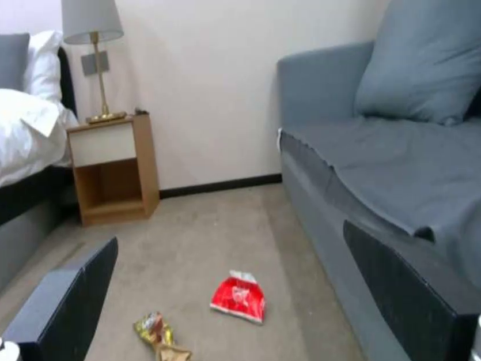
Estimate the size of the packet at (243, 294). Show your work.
Physical size ≈ 15.0 cm
Edge pixels: (217, 286), (265, 302)
Size in the image = √((265 − 217)² + (302 − 286)²) = 51 px
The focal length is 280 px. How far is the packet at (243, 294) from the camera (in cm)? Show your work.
Distance from the camera = focal length × physical size / size in the image = 280 × 15.0 / 51 = 82.4 cm
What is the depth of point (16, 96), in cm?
131.5
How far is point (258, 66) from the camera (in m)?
1.726
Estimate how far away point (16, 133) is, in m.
1.218
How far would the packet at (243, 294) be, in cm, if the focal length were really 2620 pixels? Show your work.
Distance from the camera = focal length × physical size / size in the image = 2620 × 15.0 / 51 = 770.6 cm
